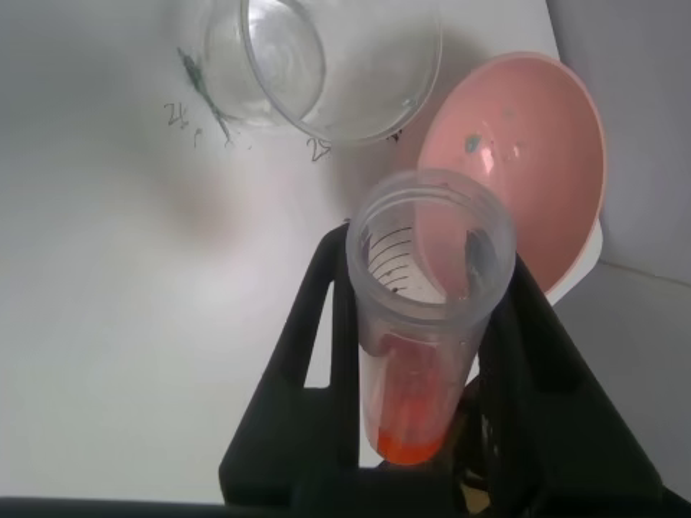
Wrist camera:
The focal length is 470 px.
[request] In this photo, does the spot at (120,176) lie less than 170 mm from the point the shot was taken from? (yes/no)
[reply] No.
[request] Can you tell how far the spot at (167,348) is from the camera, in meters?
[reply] Maybe 0.273 m.
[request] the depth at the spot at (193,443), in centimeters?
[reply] 29.4 cm.
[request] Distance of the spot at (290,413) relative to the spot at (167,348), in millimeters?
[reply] It's about 219 mm.
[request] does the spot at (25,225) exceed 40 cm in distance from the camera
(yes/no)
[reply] No.
